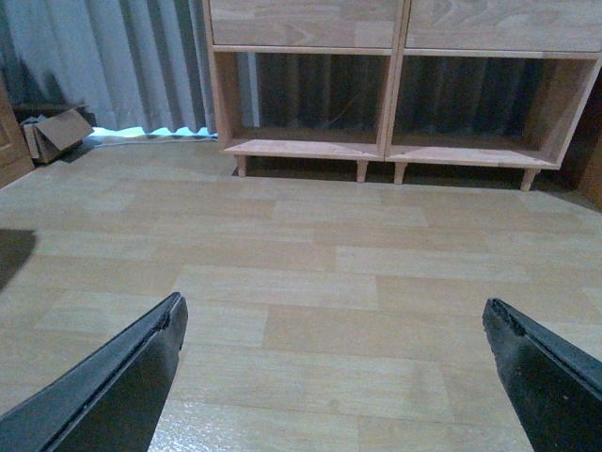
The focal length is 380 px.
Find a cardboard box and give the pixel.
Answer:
[57,132]

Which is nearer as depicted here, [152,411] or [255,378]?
[152,411]

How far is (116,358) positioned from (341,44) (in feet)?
4.058

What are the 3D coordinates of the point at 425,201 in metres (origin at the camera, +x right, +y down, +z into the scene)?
(0.418, -0.094, 1.253)

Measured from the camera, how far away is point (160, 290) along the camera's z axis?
34.13 inches

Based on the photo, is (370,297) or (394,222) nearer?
(370,297)

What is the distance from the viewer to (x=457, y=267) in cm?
95.4

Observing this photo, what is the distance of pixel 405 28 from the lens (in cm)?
111.1

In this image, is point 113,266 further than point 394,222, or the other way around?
point 394,222

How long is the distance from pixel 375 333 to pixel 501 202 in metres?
0.787

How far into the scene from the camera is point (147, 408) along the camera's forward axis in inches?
3.23

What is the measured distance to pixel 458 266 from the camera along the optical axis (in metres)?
0.955

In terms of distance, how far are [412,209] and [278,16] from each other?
2.359ft

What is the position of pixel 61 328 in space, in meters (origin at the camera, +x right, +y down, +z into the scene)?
(-0.491, 0.202, 0.764)

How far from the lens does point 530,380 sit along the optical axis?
3.29 inches

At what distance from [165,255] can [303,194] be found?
1.687 feet

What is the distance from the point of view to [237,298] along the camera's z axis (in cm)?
85.1

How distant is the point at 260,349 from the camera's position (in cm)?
72.7
